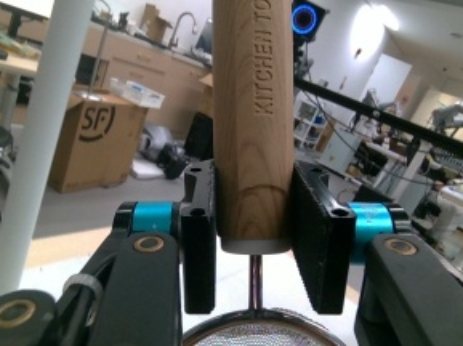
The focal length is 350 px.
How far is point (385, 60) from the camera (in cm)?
546.1
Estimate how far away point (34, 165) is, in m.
0.202
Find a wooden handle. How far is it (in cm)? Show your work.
Position in the image: (239, 119)
Opposite edges: (215, 119), (290, 119)
Apparent size = 290 − 215 = 75 px
Physical size ≈ 2.2 cm
Depth = focal length × physical size ÷ apparent size = 350 × 2.2 ÷ 75 = 10.3 cm
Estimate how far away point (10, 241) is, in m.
0.215
